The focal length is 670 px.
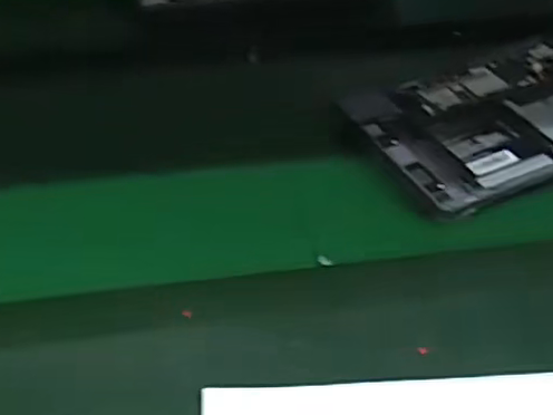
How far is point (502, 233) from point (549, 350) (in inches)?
4.13

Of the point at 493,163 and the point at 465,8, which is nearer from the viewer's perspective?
the point at 493,163

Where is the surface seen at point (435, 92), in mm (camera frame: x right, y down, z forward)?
(150, -109, 641)

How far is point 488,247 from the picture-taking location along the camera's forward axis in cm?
51.4

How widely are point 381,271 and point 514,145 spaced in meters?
0.18

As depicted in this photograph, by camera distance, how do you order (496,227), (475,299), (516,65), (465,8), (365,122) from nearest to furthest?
(475,299), (496,227), (365,122), (516,65), (465,8)

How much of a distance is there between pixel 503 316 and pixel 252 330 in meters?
0.17

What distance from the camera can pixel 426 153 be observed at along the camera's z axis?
569 millimetres

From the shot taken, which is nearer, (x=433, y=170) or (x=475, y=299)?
(x=475, y=299)

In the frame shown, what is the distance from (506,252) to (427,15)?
2.831ft

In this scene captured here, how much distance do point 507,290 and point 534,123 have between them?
0.19 meters

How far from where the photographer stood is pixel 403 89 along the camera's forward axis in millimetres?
642

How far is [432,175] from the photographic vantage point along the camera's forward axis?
552 mm

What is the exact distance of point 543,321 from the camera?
0.46m

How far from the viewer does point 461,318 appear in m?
0.46

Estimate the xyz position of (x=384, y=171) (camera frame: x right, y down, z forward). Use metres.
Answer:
(0.088, -0.030, 0.554)

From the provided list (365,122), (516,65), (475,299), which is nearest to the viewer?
(475,299)

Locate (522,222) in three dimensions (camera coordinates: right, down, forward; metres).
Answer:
(0.191, 0.012, 0.529)

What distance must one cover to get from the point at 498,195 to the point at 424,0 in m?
0.82

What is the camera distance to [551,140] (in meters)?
0.58

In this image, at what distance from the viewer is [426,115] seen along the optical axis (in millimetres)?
606

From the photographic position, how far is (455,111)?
2.008 feet
